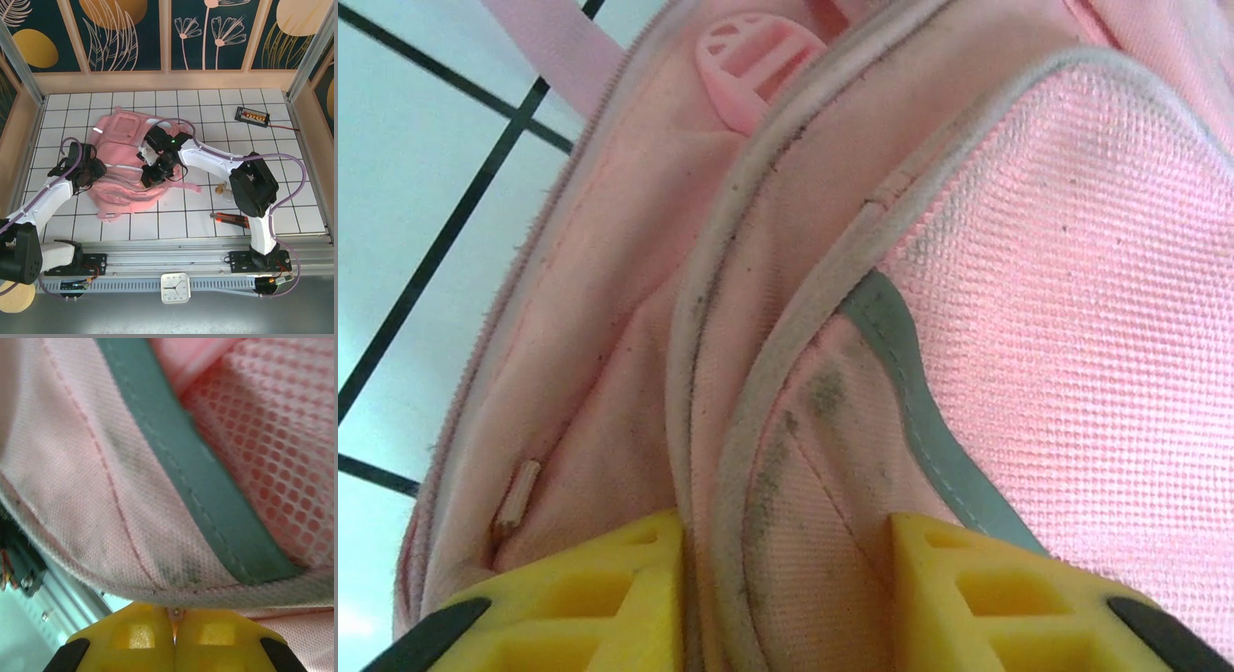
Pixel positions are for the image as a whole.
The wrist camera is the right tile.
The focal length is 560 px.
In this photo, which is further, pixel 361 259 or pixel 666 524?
pixel 361 259

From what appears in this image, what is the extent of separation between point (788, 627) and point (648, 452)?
3.2 centimetres

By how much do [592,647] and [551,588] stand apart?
0.014 m

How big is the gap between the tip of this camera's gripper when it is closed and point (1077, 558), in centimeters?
5.1

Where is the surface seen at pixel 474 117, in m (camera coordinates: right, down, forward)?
(-0.083, -0.060, 0.148)

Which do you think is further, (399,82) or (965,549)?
(399,82)

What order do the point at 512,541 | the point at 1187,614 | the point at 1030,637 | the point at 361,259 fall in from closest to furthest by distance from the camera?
1. the point at 1030,637
2. the point at 512,541
3. the point at 1187,614
4. the point at 361,259

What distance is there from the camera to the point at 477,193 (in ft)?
0.484

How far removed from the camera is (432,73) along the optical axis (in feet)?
0.474

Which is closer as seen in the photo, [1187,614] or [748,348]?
[748,348]

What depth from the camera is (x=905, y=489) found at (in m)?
0.084

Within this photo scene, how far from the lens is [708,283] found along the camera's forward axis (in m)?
0.078

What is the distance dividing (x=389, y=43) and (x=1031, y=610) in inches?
7.40

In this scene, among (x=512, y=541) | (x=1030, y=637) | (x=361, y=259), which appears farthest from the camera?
(x=361, y=259)

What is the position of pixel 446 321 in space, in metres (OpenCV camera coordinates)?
(-0.089, -0.005, 0.145)

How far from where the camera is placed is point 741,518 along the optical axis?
0.076 m

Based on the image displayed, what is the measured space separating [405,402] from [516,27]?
0.106m

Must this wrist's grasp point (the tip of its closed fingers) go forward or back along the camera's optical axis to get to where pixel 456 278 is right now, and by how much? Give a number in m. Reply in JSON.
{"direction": "forward", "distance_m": 0.052}

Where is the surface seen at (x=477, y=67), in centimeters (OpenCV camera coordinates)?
(-8.3, -7.3, 14.8)

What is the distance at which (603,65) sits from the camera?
0.158 meters

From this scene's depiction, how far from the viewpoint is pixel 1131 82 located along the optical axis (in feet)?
0.324

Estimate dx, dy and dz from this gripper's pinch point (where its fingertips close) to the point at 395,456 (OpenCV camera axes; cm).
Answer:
(-10.0, -0.4, 4.6)

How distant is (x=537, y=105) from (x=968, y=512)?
0.150 metres

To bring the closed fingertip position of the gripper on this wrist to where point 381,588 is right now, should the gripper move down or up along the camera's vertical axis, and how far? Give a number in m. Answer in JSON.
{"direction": "down", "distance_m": 0.029}

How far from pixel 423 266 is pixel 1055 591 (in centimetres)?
15.6

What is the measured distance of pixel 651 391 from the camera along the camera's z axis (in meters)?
0.085

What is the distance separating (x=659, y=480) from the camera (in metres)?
0.085
